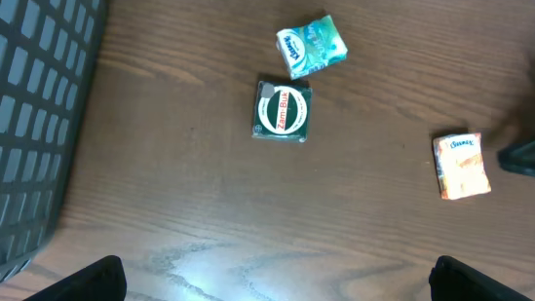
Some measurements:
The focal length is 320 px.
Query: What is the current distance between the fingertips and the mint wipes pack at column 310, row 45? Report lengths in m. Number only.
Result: 0.313
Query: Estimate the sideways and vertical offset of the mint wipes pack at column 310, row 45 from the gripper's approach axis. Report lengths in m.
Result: 0.039 to the right / 0.035 up
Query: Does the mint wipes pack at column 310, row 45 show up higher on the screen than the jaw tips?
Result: yes
